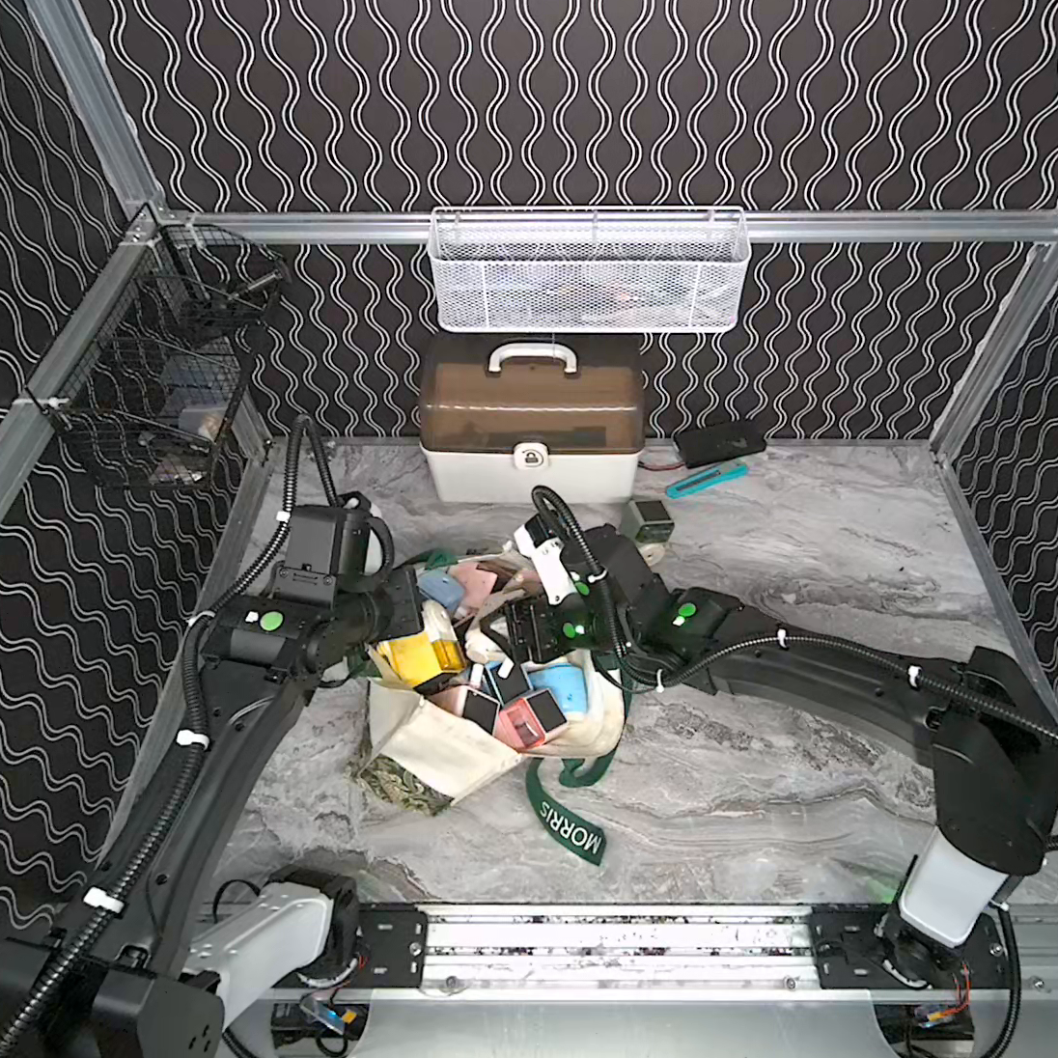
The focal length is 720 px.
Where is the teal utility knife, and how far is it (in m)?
(716, 477), 1.166 m
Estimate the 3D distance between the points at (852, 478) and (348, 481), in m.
0.83
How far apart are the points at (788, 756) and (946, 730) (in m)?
0.47
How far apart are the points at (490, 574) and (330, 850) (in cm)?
36.7
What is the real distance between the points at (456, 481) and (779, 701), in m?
0.67
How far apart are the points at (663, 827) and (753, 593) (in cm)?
36.2
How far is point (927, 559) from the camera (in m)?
1.08
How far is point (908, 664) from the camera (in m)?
0.51
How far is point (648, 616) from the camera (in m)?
0.63
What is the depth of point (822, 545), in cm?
109.8
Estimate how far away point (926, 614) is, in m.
1.03
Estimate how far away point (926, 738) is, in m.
0.47
